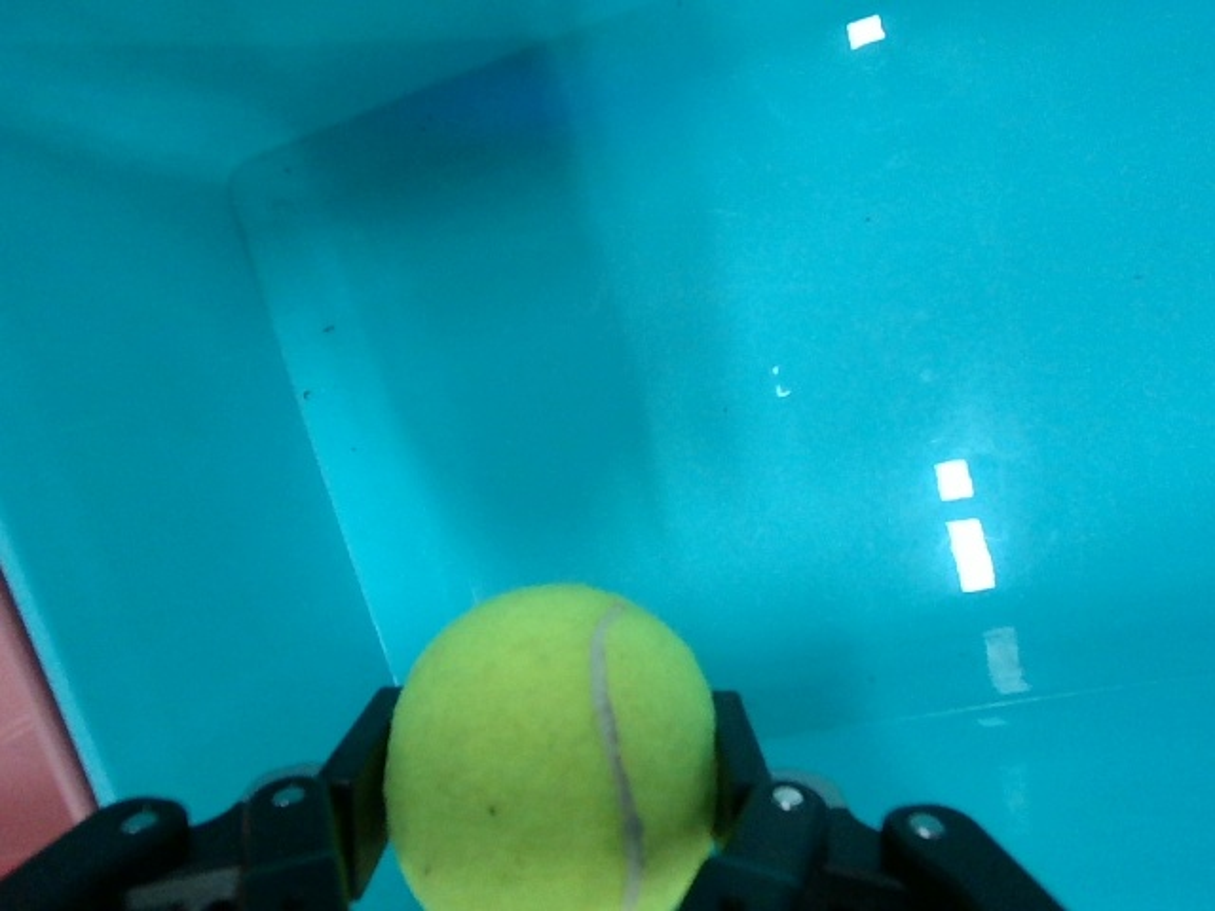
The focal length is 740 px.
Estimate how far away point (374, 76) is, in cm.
20.6
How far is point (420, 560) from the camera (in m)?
0.250
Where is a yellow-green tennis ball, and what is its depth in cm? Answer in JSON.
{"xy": [551, 777], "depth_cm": 11.5}
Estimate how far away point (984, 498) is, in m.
0.211
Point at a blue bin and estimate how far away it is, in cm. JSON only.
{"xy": [779, 321], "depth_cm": 21.2}
